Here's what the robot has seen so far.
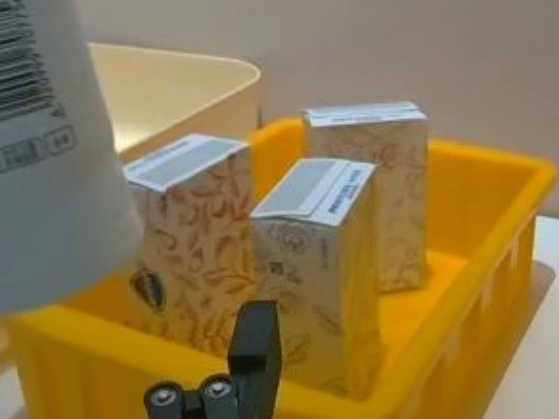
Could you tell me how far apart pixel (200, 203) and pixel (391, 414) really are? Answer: 0.136 m.
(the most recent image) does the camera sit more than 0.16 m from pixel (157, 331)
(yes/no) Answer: Yes.
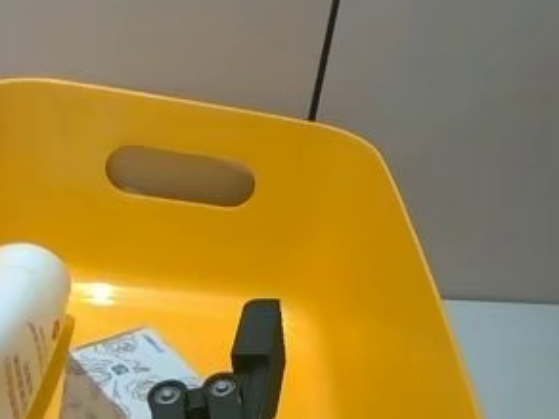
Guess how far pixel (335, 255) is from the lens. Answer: 0.410 m.
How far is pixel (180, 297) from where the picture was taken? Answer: 0.430 m.
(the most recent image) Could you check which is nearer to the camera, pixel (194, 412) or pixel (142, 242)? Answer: Pixel (194, 412).
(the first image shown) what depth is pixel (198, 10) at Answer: 0.596 m.
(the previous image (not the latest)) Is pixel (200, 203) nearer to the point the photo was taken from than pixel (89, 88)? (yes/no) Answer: No.
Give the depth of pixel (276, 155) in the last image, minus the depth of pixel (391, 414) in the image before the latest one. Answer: 0.170 m.
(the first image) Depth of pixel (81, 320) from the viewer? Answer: 0.287 m.
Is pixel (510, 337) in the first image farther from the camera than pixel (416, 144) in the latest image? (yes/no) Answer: No.
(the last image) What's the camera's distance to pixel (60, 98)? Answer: 0.381 m.
